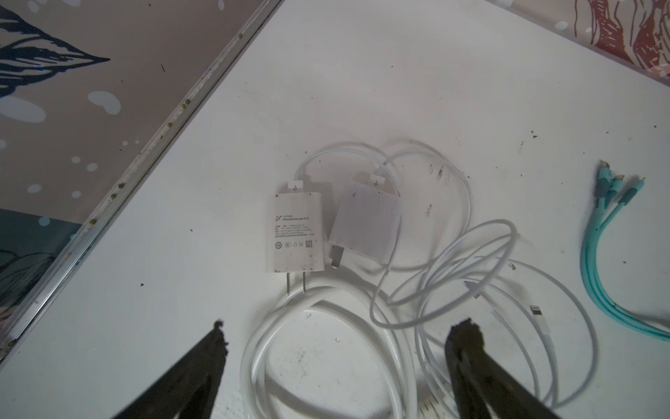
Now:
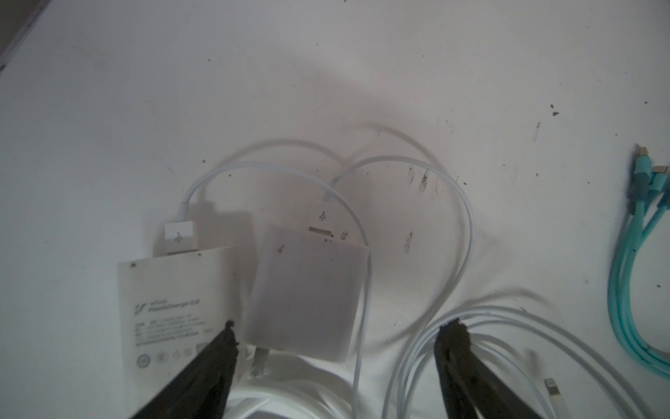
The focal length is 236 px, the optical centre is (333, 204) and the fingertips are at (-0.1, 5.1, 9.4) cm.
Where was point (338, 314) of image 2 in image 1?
[383, 233]
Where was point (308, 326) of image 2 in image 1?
[367, 237]
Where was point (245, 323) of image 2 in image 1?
[332, 232]
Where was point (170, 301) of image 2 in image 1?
[294, 216]
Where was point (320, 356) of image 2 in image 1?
[373, 256]
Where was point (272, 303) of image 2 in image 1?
[348, 223]
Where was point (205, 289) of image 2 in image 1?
[312, 212]
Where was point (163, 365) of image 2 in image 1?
[288, 248]
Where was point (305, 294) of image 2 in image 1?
[366, 220]
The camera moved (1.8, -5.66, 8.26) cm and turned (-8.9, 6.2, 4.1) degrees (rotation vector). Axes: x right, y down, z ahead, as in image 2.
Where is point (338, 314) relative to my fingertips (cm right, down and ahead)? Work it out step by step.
In image 1: (383, 233)
Lens distortion: small
Corrected for the turn = (383, 233) rotated by (8.9, -6.2, -4.1) degrees = (357, 193)
Shift in y = 193 - 314 = -121 px
Pixels from centre = 193 - 204 = -11 px
Depth = (focal length * move down - pixels from centre * move ahead) / shift = (236 * (-5.66) - (-11) * 8.26) / (-121) = (-1335.76 - (-90.86)) / (-121) = -1244.9 / (-121) = 10.3 cm
Right of the camera ~ 0.2 cm
Down from the camera ~ 4.5 cm
Offset = (right, down, depth) - fingertips = (0.2, 4.5, 10.3) - (-0.1, 5.1, 9.4) = (0.3, -0.6, 0.9) cm
If I closed now, would that point be between the fingertips? maybe
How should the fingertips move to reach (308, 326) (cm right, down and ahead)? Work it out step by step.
In image 1: (367, 237)
Lens distortion: small
Corrected for the turn = (367, 237) rotated by (8.9, -6.2, -4.1) degrees = (342, 198)
Shift in y = 198 - 326 = -128 px
Pixels from centre = 198 - 204 = -6 px
Depth = (focal length * move down - pixels from centre * move ahead) / shift = (236 * (-5.66) - (-6) * 8.26) / (-128) = (-1335.76 - (-49.56)) / (-128) = -1286.2 / (-128) = 10.0 cm
Right of the camera ~ -1.1 cm
Down from the camera ~ 4.9 cm
Offset = (right, down, depth) - fingertips = (-1.1, 4.9, 10.0) - (-0.1, 5.1, 9.4) = (-1.0, -0.2, 0.6) cm
If I closed now, would that point be between the fingertips? maybe
